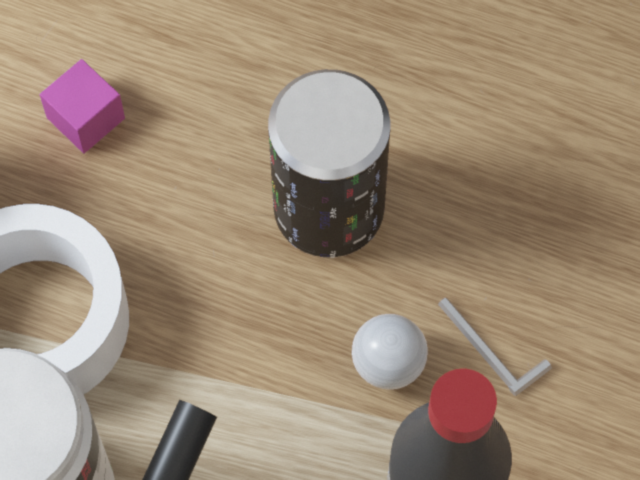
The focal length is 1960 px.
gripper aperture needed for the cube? Around 44 mm, I'd say.
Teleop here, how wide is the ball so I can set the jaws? That'd be about 42 mm.
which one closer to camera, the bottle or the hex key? Going with the bottle.
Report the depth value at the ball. About 1092 mm from the camera.
